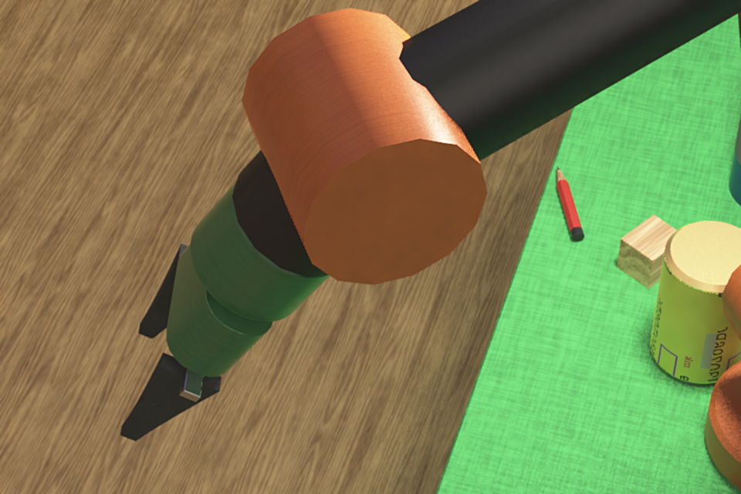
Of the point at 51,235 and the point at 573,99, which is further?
the point at 51,235

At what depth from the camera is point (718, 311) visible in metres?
1.478

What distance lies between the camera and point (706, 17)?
107.1 centimetres

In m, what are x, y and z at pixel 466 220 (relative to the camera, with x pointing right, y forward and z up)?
(0.049, 1.024, 0.014)

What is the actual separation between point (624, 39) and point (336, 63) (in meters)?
0.155

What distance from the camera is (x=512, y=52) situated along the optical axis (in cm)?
102.6

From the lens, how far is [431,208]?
3.312 ft

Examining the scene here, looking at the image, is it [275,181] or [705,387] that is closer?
[275,181]

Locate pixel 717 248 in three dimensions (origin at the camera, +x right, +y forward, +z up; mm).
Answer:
(257, 1489, -1)

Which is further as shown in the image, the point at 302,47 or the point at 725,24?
the point at 725,24

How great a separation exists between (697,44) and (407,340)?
0.812 metres

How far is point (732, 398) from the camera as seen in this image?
1.486m

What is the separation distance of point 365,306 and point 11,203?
513 millimetres

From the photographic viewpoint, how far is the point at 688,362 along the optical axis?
1.523m

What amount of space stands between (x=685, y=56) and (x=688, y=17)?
760mm

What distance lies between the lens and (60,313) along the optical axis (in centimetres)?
256.5

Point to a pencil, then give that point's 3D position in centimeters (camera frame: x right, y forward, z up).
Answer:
[569,208], at (16.4, 166.2, 3.2)

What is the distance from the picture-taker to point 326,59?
3.328ft
